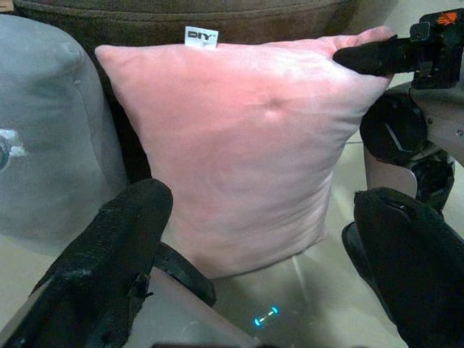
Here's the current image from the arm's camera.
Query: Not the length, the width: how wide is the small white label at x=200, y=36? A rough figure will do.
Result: 17 mm
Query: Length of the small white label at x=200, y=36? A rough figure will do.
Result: 31 mm
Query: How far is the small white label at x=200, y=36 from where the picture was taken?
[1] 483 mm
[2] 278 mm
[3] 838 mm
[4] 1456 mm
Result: [2] 278 mm
